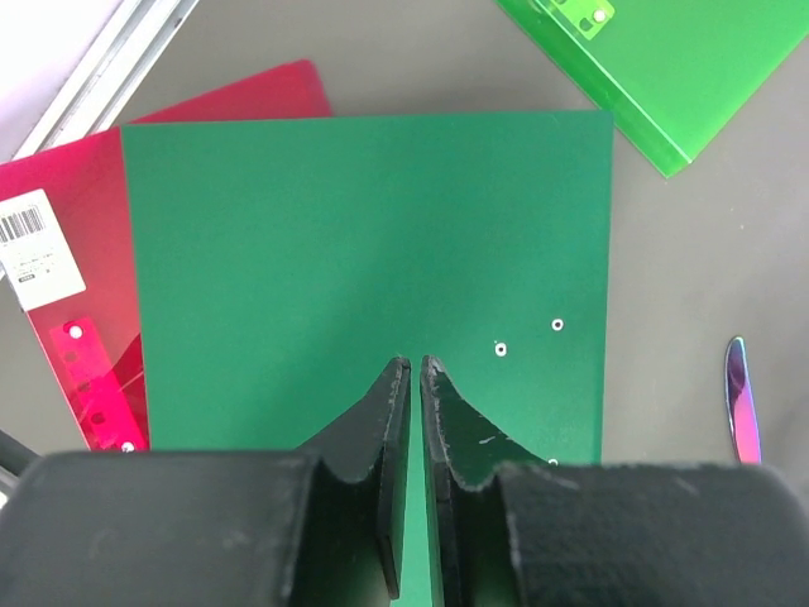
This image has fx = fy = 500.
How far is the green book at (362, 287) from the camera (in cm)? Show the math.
Physical size ≈ 27.7 cm
Edges: (139, 287), (606, 287)
Apparent size = 606 − 139 = 467 px
Depth = focal length × physical size / apparent size = 500 × 27.7 / 467 = 29.7 cm
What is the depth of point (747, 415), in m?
0.37
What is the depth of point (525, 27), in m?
0.33
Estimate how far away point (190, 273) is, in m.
0.30
